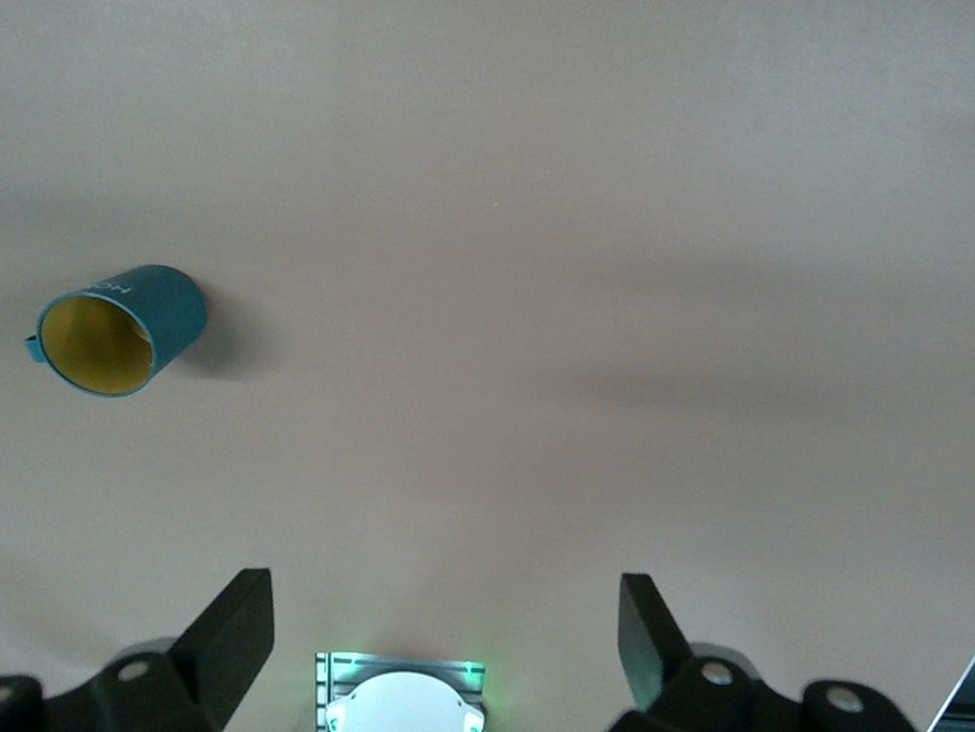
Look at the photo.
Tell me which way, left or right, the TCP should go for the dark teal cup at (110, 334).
Left.

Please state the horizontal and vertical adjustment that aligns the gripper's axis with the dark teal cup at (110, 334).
Left: 11.6 inches, up: 2.0 inches.

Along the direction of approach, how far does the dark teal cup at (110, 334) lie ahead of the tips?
Around 12.6 inches.

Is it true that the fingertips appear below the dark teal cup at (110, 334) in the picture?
Yes.

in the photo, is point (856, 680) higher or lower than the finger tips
Lower.

